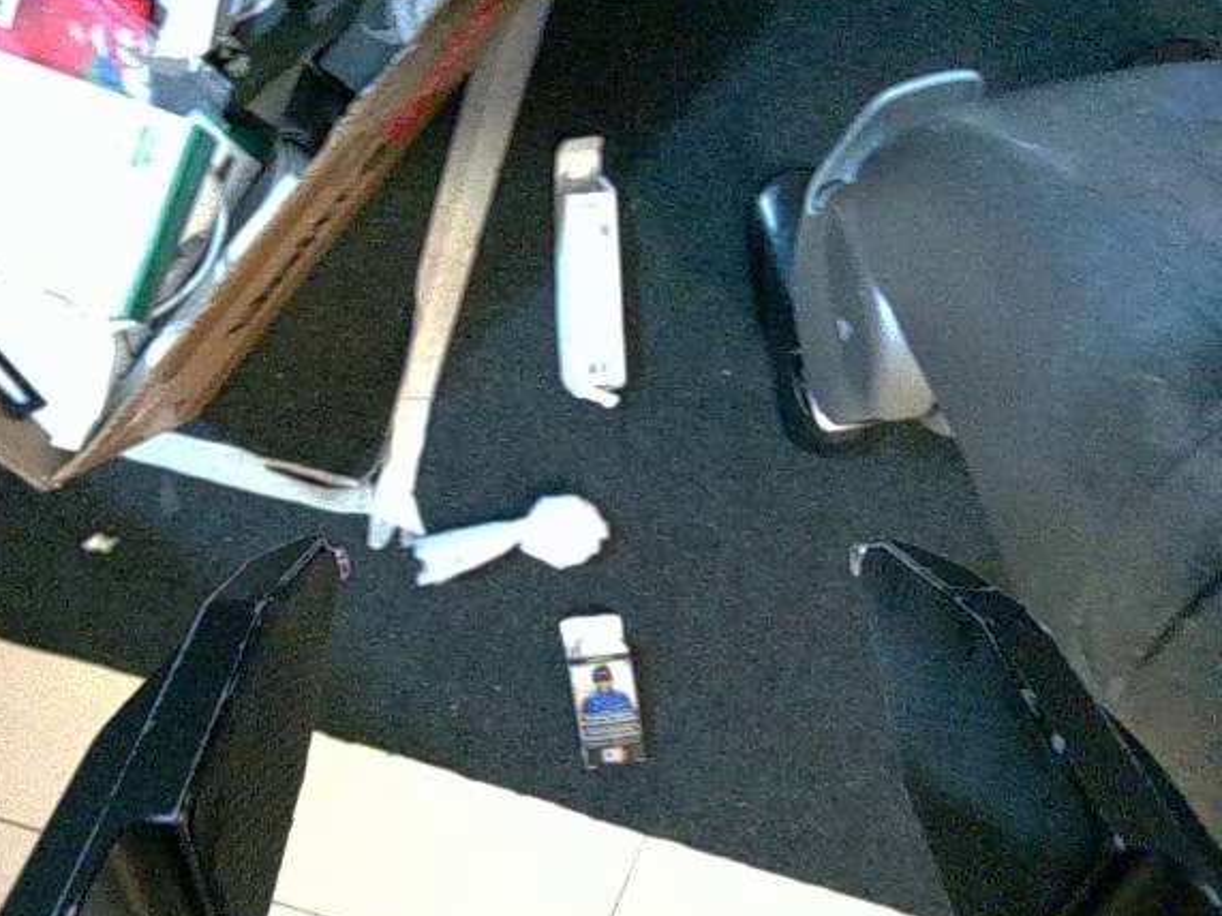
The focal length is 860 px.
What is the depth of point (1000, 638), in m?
0.079
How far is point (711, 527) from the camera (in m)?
0.635
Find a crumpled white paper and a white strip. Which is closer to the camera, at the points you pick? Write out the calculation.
Crumpled white paper: at (512, 538), depth ≈ 62.3 cm
White strip: at (585, 270), depth ≈ 56.5 cm
Depths: 56.5 < 62.3
Closer to the camera: white strip
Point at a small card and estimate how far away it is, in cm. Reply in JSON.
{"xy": [602, 718], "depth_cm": 65.2}
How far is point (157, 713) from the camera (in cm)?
7.1
